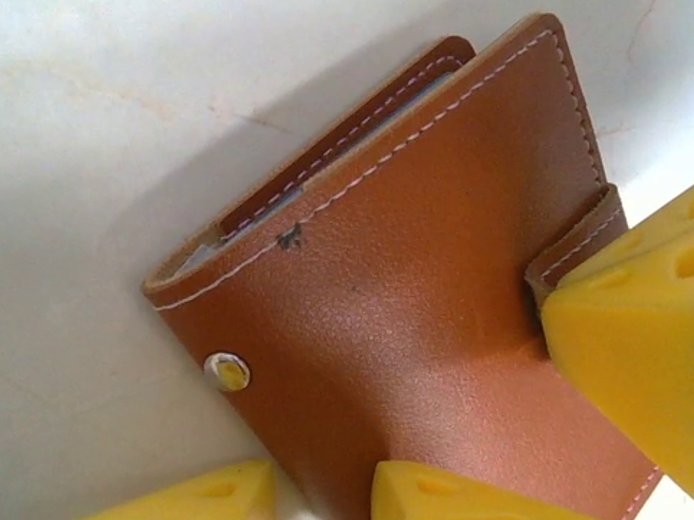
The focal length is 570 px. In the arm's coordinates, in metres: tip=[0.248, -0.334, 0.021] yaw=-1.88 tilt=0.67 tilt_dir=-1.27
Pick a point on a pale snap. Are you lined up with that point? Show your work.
Pale snap: at (227, 371)
Where the gripper would land if lowered vertically: (326, 483)
Gap right in the image ≈ -0.019 m
Gap up in the image ≈ 0.022 m
Image right, in the arm's axes = (cos(yaw), sin(yaw)) = (cos(-1.88), sin(-1.88)) = (-0.304, -0.953)
Image up, in the arm's axes = (-sin(yaw), cos(yaw)) = (0.953, -0.304)
Move = gap right * image right + gap up * image up = -0.019 * (-0.304, -0.953) + 0.022 * (0.953, -0.304) = (0.027, 0.011) m
Goal = tip + move = (0.248, -0.334) + (0.027, 0.011) = (0.275, -0.323) m
Distance to move = sqrt(0.027^2 + 0.011^2) = 0.029 m
Lined up (within 0.02 m)? 0.029 >= 0.02, so no
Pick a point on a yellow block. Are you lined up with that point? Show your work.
Yellow block: at (668, 362)
Where the gripper would land if lowered vertically: (326, 483)
Gap right in the image ≈ 0.023 m
Gap up in the image ≈ 0.025 m
Image right, in the arm's axes = (cos(yaw), sin(yaw)) = (cos(-1.88), sin(-1.88)) = (-0.304, -0.953)
Image up, in the arm's axes = (-sin(yaw), cos(yaw)) = (0.953, -0.304)
Move = gap right * image right + gap up * image up = 0.023 * (-0.304, -0.953) + 0.025 * (0.953, -0.304) = (0.017, -0.030) m
Goal = tip + move = (0.248, -0.334) + (0.017, -0.030) = (0.265, -0.364) m
Distance to move = sqrt(0.017^2 + (-0.030)^2) = 0.034 m
Lined up (within 0.02 m)? 0.034 >= 0.02, so no
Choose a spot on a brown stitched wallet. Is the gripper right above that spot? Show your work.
Brown stitched wallet: at (431, 303)
Where the gripper would land if lowered vertically: (326, 483)
Gap right in the image ≈ 0.014 m
Gap up in the image ≈ 0.030 m
Image right, in the arm's axes = (cos(yaw), sin(yaw)) = (cos(-1.88), sin(-1.88)) = (-0.304, -0.953)
Image up, in the arm's axes = (-sin(yaw), cos(yaw)) = (0.953, -0.304)
Move = gap right * image right + gap up * image up = 0.014 * (-0.304, -0.953) + 0.030 * (0.953, -0.304) = (0.024, -0.022) m
Goal = tip + move = (0.248, -0.334) + (0.024, -0.022) = (0.272, -0.356) m
Distance to move = sqrt(0.024^2 + (-0.022)^2) = 0.033 m
Lined up (within 0.02 m)? 0.033 >= 0.02, so no
